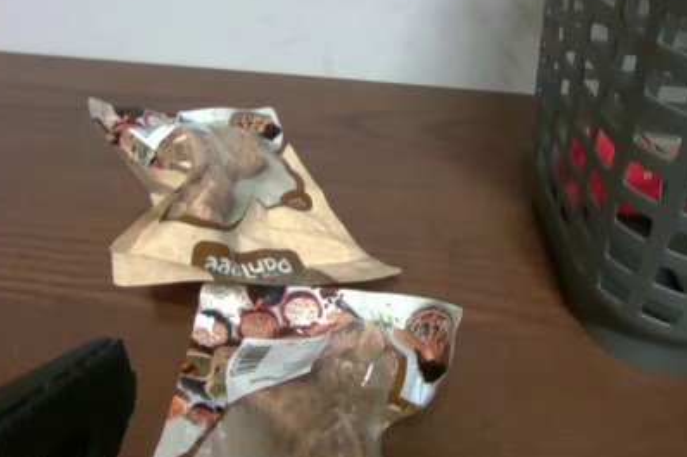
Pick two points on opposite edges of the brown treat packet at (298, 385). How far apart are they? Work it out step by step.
Actual span ≈ 12.2 cm
Endpoints: (179, 383), (436, 389)
Apparent span = √((436 − 179)² + (389 − 383)²) = 257 px
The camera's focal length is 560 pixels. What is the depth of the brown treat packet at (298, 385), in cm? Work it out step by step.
Distance from the camera = focal length × actual span ÷ apparent span = 560 × 12.2 ÷ 257 = 26.6 cm
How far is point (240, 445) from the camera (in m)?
0.239
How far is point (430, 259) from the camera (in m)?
0.375
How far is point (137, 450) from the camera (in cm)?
24.7
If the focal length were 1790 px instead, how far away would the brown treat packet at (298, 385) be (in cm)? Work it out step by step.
Distance from the camera = focal length × actual span ÷ apparent span = 1790 × 12.2 ÷ 257 = 85.0 cm
